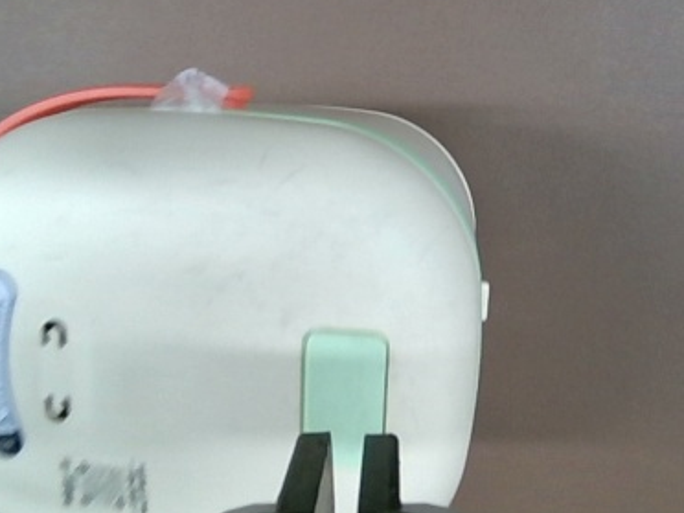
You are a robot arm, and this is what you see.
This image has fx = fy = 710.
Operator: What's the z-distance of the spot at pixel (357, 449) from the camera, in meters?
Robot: 0.225 m
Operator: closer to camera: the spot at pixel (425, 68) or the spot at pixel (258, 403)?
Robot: the spot at pixel (258, 403)
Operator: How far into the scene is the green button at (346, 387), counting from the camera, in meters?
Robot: 0.220 m
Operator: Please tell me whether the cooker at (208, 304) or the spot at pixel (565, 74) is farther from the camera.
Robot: the spot at pixel (565, 74)
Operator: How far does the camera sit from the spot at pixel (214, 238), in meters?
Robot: 0.217 m
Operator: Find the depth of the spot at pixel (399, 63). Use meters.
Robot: 0.372 m
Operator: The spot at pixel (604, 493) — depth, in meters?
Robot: 0.404 m
